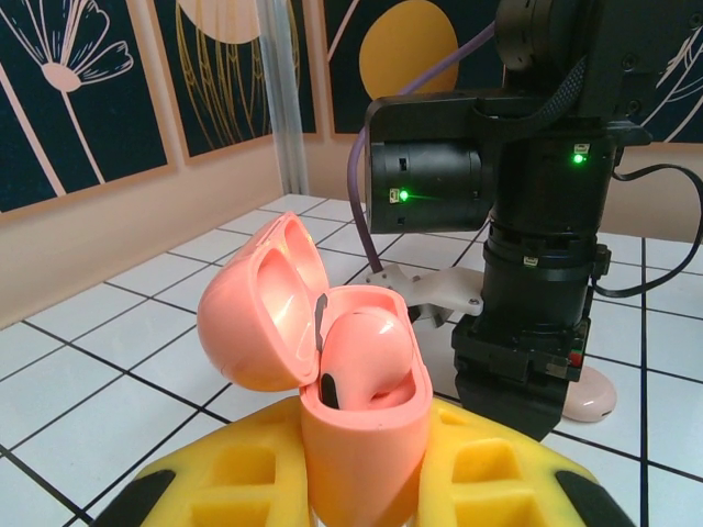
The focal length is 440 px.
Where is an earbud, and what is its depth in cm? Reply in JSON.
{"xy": [367, 350], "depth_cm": 7.1}
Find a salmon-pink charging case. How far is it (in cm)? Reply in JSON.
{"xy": [367, 480], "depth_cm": 6.6}
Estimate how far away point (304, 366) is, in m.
0.07
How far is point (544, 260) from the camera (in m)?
0.22
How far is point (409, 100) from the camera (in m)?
0.20
